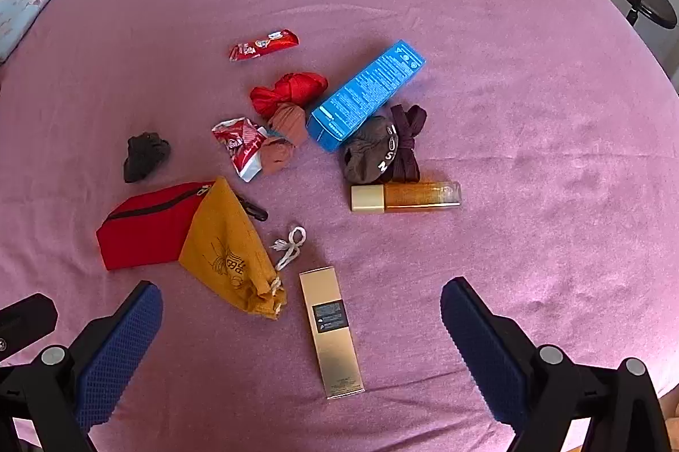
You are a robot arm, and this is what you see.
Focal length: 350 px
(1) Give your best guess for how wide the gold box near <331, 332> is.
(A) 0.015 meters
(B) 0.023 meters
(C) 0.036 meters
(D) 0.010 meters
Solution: C
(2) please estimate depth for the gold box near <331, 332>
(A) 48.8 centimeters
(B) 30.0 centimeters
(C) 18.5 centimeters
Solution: B
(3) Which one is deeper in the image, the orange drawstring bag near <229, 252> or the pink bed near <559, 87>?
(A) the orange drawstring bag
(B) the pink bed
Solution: B
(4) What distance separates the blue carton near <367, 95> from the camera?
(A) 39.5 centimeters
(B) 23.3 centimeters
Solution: A
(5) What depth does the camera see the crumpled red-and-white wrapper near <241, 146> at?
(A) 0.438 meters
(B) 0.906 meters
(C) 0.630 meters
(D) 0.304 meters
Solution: A
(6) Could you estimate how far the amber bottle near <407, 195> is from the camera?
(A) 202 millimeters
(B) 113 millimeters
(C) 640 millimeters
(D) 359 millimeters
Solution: D
